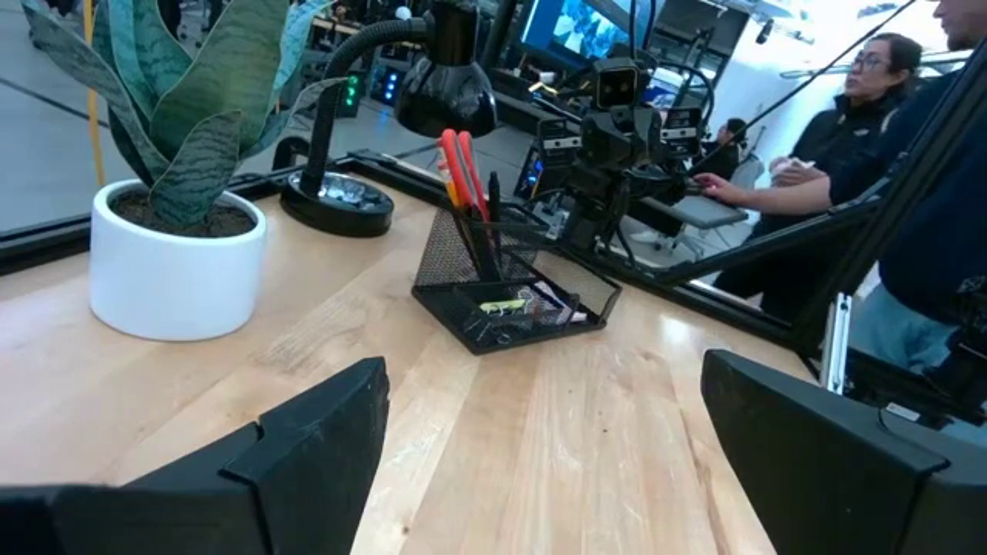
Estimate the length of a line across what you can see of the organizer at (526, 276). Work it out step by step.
Real size ≈ 17.6 cm
Edge pixels: (434, 225), (565, 335)
Apparent size = √((565 − 434)² + (335 − 225)²) = 171 px
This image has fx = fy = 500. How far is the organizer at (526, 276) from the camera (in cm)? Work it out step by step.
Depth = focal length × real size / apparent size = 500 × 17.6 / 171 = 51.5 cm
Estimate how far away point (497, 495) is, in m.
0.299
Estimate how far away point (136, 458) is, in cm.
24.0
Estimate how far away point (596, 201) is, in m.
0.731
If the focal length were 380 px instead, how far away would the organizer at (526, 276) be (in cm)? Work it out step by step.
Depth = focal length × real size / apparent size = 380 × 17.6 / 171 = 39.1 cm
